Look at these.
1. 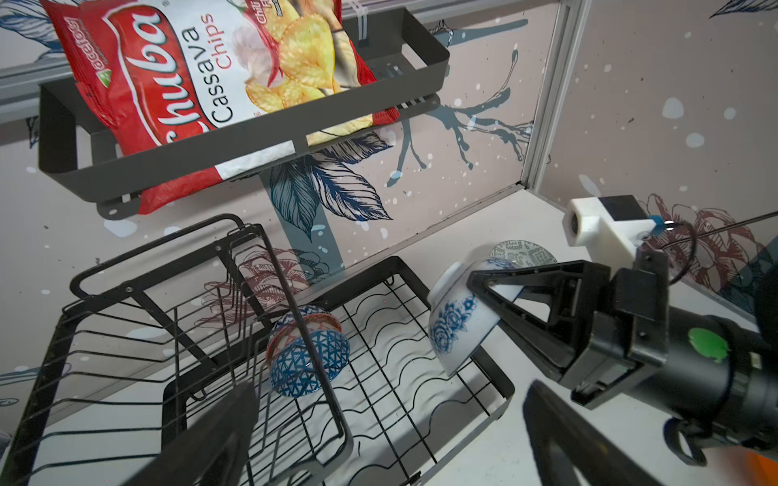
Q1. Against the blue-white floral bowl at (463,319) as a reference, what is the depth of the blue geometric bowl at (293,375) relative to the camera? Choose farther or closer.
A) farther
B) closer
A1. A) farther

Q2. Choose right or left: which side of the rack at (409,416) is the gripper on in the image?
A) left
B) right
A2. A) left

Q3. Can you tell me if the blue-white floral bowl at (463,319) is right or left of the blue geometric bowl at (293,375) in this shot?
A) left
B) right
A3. B) right

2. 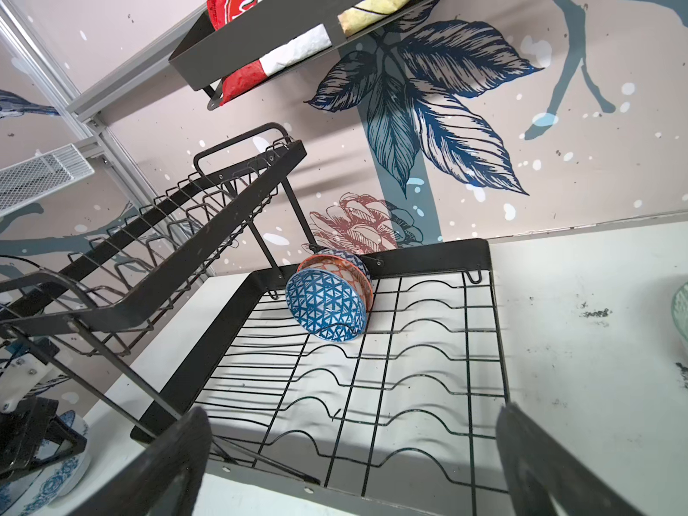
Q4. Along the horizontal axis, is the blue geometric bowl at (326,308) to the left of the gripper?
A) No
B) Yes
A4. B) Yes

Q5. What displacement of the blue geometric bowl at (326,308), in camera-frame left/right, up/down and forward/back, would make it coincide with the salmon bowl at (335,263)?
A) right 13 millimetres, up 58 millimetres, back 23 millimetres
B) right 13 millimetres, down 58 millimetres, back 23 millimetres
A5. A) right 13 millimetres, up 58 millimetres, back 23 millimetres

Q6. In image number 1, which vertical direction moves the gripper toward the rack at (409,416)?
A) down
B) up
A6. A) down

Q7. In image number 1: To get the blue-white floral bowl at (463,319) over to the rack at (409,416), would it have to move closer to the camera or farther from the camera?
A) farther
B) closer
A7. A) farther

